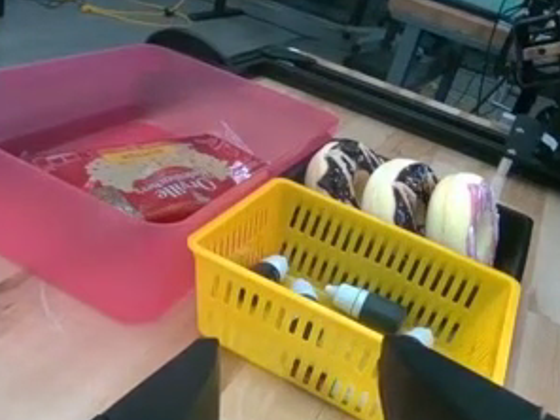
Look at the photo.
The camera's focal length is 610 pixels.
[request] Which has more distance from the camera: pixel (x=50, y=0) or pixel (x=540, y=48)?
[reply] pixel (x=50, y=0)
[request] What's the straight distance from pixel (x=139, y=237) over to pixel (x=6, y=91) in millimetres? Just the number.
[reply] 193
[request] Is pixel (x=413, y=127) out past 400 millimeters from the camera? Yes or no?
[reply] Yes
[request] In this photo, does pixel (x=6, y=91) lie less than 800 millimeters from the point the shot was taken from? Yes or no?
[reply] Yes
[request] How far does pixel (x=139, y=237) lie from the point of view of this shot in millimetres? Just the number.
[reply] 279
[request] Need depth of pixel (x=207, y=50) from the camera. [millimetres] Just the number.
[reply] 675
